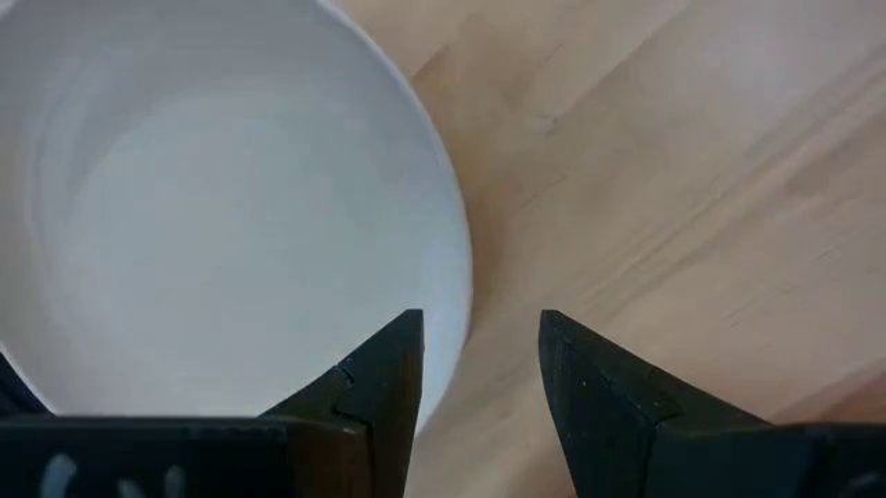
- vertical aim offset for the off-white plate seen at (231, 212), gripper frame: up 0.9 cm
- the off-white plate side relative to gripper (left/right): left
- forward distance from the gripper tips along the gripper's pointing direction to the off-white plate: 7.8 cm
